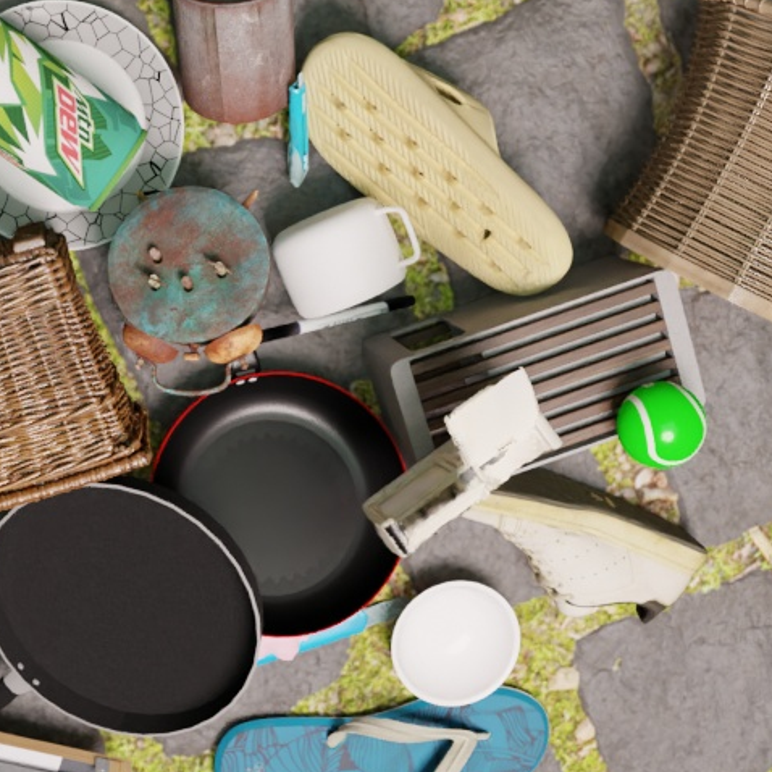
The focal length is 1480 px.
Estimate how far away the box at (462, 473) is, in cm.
103.9
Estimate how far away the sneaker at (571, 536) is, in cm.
123.7
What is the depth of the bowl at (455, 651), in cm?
125.8
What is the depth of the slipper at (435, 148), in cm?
115.6
